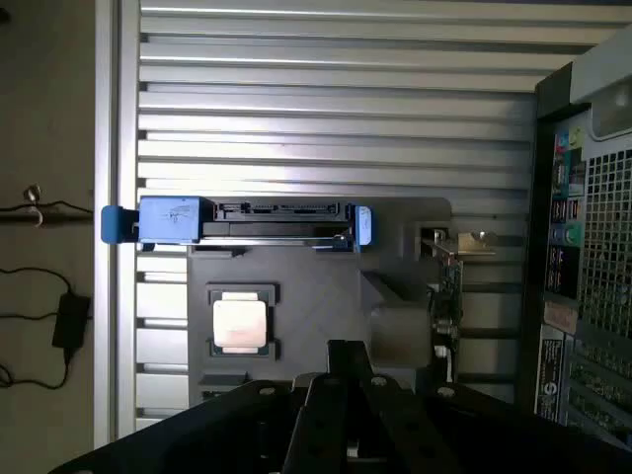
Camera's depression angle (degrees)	88 degrees
